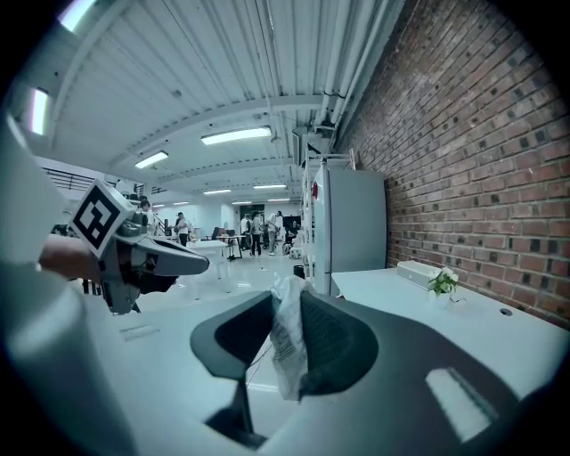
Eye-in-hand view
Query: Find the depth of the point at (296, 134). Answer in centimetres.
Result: approx. 205.0cm
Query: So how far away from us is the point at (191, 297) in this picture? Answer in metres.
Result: approx. 1.607m
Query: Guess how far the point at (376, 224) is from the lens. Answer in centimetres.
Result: approx. 95.9cm
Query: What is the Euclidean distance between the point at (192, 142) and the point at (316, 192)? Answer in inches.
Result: approx. 117.0in
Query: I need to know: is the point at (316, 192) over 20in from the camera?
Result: yep
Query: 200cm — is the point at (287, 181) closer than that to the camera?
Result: nope
